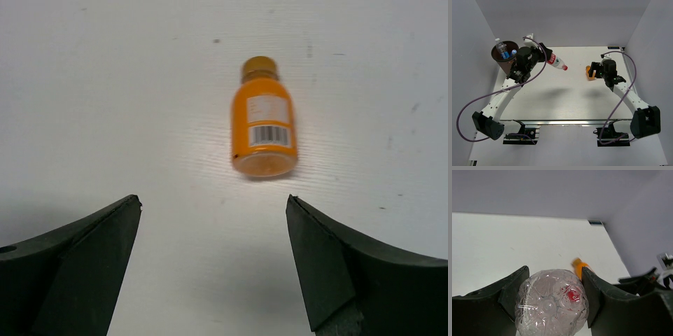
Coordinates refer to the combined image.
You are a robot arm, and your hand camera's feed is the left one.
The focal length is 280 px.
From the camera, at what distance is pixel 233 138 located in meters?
0.259

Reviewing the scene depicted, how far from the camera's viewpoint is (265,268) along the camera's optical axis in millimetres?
294

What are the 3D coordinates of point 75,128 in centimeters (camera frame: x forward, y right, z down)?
(36.6, -20.1, -5.9)

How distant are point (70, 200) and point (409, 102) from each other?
41.4 cm

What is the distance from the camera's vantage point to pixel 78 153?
36.0cm

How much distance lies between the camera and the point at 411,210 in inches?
10.66

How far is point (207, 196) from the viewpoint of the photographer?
1.040 ft

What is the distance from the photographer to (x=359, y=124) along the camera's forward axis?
0.291 m

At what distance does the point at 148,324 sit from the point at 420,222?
12.28 inches

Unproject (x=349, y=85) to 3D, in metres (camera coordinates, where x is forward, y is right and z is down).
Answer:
(0.298, 0.137, -0.095)

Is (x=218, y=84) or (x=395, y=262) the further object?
(x=218, y=84)

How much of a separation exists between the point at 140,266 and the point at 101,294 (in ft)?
0.774

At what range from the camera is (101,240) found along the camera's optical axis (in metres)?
0.102

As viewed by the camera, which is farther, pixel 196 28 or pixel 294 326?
pixel 196 28

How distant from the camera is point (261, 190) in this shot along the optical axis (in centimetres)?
30.5

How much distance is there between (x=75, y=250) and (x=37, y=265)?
0.057 ft

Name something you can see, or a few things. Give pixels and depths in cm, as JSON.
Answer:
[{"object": "small orange bottle", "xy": [264, 127], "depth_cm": 24.5}]

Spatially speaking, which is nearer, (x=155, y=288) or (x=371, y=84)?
(x=371, y=84)
